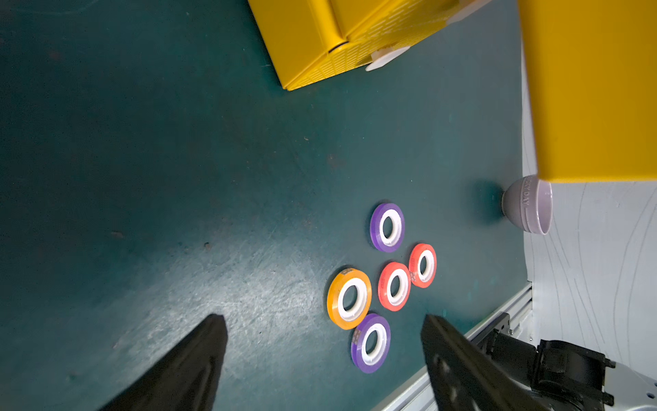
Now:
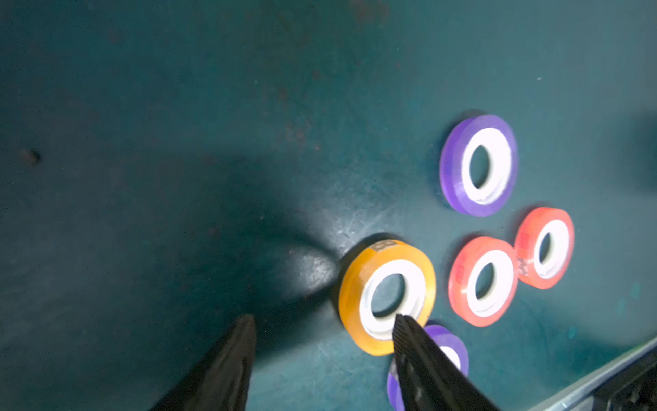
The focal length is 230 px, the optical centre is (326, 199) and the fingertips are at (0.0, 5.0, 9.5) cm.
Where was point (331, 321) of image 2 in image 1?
[323, 314]
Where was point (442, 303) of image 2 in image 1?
[375, 300]
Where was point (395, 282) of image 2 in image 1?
[352, 290]
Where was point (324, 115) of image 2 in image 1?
[319, 211]
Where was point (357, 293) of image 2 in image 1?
[336, 298]
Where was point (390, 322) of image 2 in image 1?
[352, 312]
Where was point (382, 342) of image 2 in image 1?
[348, 322]
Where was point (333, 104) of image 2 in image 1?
[322, 206]
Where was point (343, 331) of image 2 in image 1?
[329, 319]
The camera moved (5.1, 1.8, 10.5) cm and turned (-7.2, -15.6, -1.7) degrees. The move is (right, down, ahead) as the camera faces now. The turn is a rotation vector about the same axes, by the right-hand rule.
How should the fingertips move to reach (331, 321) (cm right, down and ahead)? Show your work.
Match in image 1: (323, 314)
Lens distortion: small
With the camera's turn undone = (323, 314) rotated by (7.2, 15.6, 1.7) degrees = (383, 283)
Shift in x = 383 − 331 = 52 px
Pixels from centre = 383 − 326 = 57 px
Depth = (focal length × move right − pixels from centre × move ahead) / shift = (230 × 5.1 − 57 × 10.5) / 52 = (1173 − 598.5) / 52 = 574.5 / 52 = 11.0 cm
Right of the camera ≈ 0.2 cm
Down from the camera ≈ 5.5 cm
From the fingertips = (right, down, depth) − fingertips = (0.2, 5.5, 11.0) − (0.0, 5.0, 9.5) = (0.2, 0.5, 1.5) cm
Between the fingers? maybe
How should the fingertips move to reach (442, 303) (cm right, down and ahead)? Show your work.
Match in image 1: (375, 300)
Lens distortion: small, but non-square pixels can throw off triangulation
Depth by eye ≈ 13.5 cm
Right of the camera ≈ 6.8 cm
Down from the camera ≈ 5.7 cm
From the fingertips = (right, down, depth) − fingertips = (6.8, 5.7, 13.5) − (0.0, 5.0, 9.5) = (6.8, 0.7, 4.0) cm
Between the fingers? no
